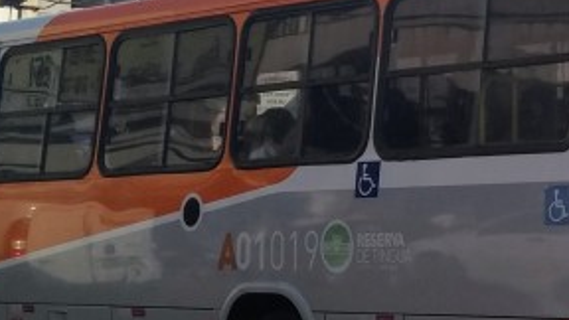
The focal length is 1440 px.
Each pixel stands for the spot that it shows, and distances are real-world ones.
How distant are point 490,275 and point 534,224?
419 mm

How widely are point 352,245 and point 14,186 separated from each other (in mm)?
3744

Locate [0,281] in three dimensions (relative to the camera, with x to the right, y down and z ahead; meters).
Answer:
(-2.26, 0.97, 11.62)

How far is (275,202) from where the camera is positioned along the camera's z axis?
9440 millimetres

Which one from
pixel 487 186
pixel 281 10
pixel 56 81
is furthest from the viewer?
pixel 56 81

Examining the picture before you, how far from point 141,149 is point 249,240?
140 centimetres

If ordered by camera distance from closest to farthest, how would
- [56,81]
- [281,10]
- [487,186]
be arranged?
[487,186] < [281,10] < [56,81]

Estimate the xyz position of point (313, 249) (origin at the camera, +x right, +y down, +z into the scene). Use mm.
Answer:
(182, 570, 9136)

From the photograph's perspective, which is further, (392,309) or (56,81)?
(56,81)

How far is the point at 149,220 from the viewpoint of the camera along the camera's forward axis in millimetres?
10373

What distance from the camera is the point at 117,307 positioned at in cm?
1058

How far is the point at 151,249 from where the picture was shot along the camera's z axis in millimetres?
10330

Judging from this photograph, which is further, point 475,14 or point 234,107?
point 234,107

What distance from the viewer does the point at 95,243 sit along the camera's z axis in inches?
425

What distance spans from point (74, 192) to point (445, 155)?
3.65m

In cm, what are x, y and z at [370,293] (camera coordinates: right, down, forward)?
(52, 81, 877)

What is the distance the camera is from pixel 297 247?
30.3 feet

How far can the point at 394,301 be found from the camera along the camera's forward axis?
28.2 feet

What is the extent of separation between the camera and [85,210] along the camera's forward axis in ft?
35.8

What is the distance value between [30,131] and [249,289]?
2931mm

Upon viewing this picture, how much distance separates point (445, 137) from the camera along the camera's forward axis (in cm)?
844

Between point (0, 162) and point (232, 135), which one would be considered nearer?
point (232, 135)

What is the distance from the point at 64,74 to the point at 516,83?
444cm
